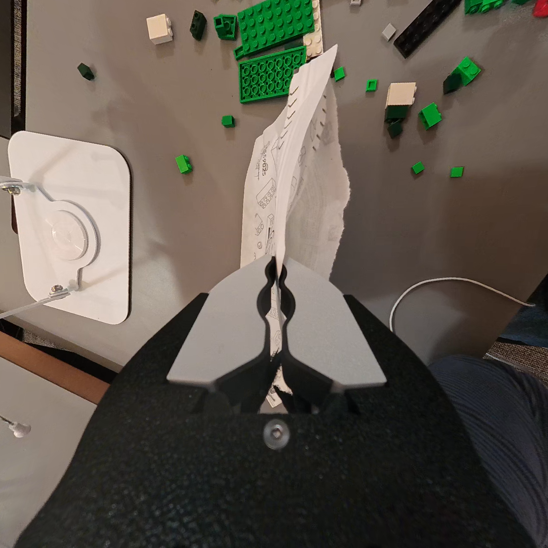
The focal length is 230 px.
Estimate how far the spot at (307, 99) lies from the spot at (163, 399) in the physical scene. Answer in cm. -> 13.7 centimeters
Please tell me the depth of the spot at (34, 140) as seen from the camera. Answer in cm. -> 27.3 centimeters
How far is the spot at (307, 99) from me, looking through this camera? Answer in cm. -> 11.2 centimeters
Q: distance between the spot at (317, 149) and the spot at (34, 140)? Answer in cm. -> 35.6 centimeters
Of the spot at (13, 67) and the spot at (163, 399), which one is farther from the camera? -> the spot at (13, 67)
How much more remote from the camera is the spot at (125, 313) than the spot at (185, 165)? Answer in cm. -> 7.0 centimeters
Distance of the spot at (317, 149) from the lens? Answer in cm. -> 12.2 centimeters
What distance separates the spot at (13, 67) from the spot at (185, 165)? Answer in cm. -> 23.3 centimeters
